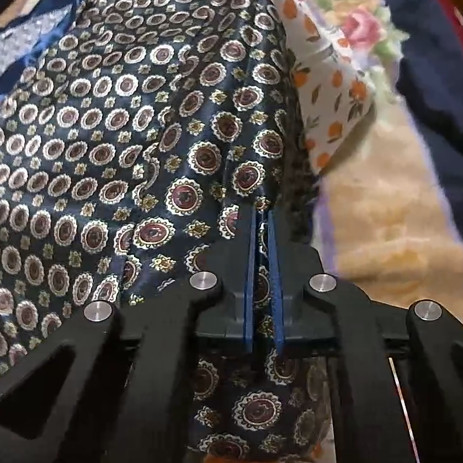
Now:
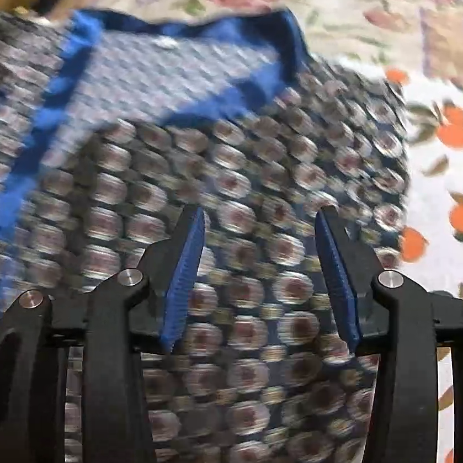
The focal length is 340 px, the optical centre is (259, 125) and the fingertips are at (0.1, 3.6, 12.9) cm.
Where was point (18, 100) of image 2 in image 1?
out of view
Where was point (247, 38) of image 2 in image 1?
[56, 4]
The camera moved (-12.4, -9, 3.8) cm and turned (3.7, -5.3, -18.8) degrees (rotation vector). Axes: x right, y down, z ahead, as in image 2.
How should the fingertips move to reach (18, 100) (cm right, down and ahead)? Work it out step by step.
Same point in image 1: out of view, so can't triangulate
Depth by eye ≈ 24.2 cm
Right of the camera ≈ -21.1 cm
Down from the camera ≈ -2.2 cm
From the fingertips = (right, down, depth) - fingertips = (-21.1, -2.2, 24.2) - (0.1, 3.6, 12.9) = (-21.2, -5.8, 11.3) cm
Between the fingers? no
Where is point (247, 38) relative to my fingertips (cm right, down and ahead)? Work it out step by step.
Same point in image 1: (56, 4)
Lens distortion: too large to triangulate
Depth by eye ≈ 27.4 cm
Right of the camera = (x - centre x) * depth / focal length = (247 - 259) * 27.4 / 340 = -1.0 cm
Down from the camera = (y - centre y) * depth / focal length = (38 - 125) * 27.4 / 340 = -7.0 cm
From the fingertips = (right, down, depth) - fingertips = (-1.0, -7.0, 27.4) - (0.1, 3.6, 12.9) = (-1.1, -10.6, 14.5) cm
Between the fingers? no
